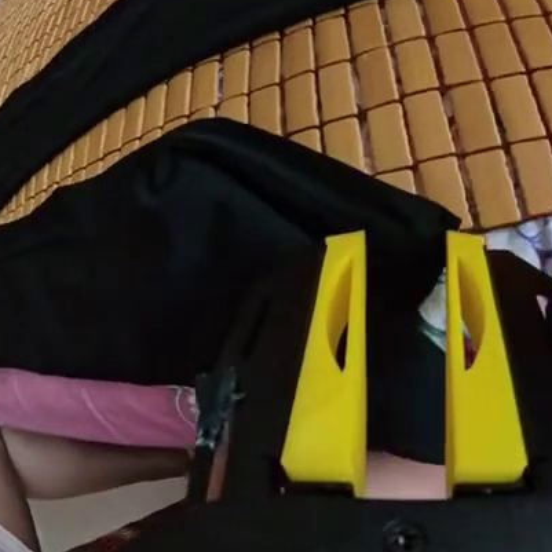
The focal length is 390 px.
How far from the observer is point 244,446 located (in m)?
0.071

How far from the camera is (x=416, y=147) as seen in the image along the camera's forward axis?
0.183 meters

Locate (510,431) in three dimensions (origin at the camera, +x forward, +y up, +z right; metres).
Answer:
(0.057, -0.029, 0.039)

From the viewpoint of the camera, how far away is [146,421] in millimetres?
276

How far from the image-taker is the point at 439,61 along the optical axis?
18.2cm

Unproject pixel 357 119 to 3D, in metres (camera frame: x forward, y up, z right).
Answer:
(0.202, 0.088, 0.042)

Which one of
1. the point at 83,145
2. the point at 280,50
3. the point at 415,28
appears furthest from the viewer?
the point at 83,145

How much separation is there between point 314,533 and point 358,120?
0.200 metres

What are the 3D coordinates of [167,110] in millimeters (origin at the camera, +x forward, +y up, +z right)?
(280, 120, -88)

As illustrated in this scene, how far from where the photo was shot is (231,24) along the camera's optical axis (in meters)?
0.257

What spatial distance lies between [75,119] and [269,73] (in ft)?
0.732

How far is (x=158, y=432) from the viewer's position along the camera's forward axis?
276mm

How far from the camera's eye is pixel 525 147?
6.07 inches

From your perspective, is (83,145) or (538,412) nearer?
(538,412)

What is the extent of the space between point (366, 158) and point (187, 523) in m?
0.186

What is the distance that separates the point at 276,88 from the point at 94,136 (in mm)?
192

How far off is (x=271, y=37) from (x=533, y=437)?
27.7cm

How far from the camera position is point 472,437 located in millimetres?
59

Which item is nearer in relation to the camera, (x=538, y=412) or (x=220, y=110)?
(x=538, y=412)

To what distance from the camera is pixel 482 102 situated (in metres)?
0.167

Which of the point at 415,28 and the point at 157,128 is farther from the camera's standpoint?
the point at 157,128

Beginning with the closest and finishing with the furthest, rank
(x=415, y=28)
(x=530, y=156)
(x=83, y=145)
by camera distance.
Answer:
(x=530, y=156), (x=415, y=28), (x=83, y=145)

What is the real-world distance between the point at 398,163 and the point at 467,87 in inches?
2.28
